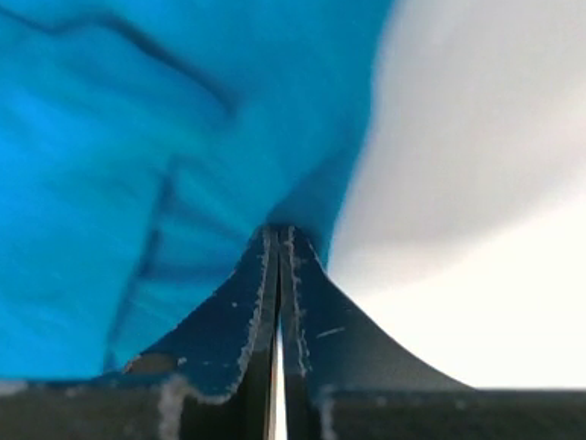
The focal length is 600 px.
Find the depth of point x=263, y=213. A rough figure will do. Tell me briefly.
It's 16 cm away.

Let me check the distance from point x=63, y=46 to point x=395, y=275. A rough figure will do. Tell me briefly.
That's roughly 10 cm.

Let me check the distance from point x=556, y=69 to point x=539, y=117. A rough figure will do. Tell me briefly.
~1 cm

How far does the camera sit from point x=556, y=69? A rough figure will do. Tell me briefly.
It's 13 cm away.

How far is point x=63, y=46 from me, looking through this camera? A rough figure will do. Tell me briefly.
It's about 15 cm away.

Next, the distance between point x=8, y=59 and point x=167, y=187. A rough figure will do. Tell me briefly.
5 cm

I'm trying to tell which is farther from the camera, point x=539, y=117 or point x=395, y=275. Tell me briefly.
Point x=395, y=275 lies farther out.

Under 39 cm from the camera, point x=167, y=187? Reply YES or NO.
YES

